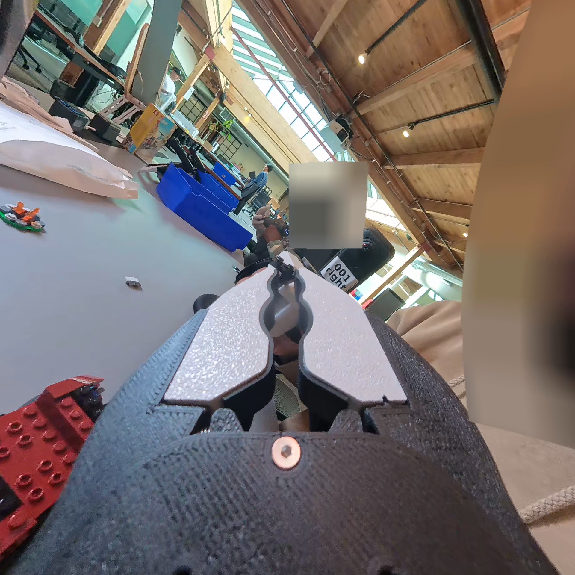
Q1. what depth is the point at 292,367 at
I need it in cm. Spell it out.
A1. Forty-one centimetres

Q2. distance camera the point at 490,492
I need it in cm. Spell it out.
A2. Five centimetres

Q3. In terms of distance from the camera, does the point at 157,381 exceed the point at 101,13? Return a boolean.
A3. False

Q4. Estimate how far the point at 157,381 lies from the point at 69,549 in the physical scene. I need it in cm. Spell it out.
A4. Three centimetres

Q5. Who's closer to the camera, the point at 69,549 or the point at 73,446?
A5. The point at 69,549

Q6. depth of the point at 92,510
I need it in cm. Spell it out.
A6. Four centimetres

